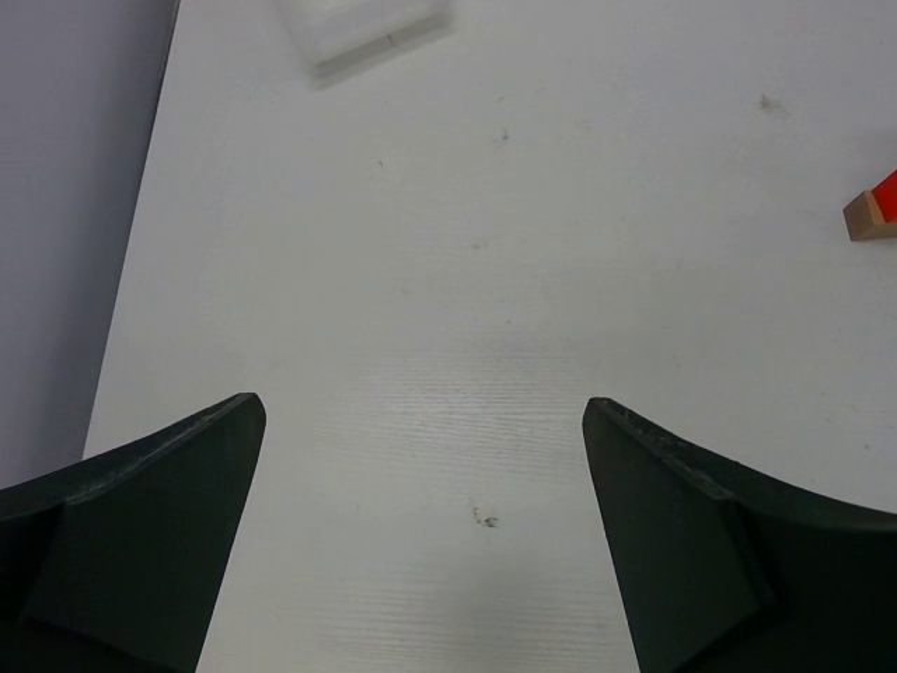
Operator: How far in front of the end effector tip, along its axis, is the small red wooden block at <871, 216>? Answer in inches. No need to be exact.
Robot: Roughly 8 inches.
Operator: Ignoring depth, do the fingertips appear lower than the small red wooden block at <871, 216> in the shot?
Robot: Yes.
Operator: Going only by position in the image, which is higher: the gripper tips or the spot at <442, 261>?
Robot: The spot at <442, 261>.
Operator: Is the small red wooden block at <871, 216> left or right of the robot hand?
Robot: Right.
